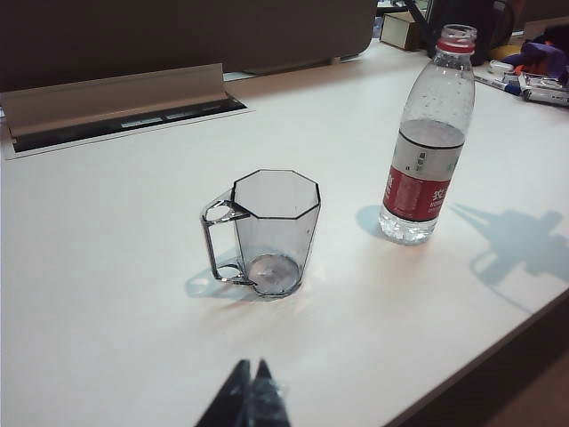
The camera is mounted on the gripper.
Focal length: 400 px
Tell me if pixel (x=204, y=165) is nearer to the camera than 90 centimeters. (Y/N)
Y

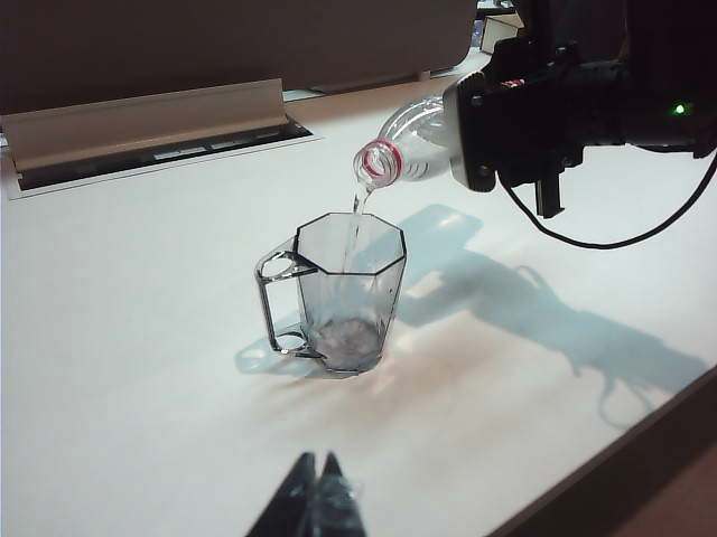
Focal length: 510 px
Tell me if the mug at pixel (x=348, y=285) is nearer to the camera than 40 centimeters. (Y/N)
Y

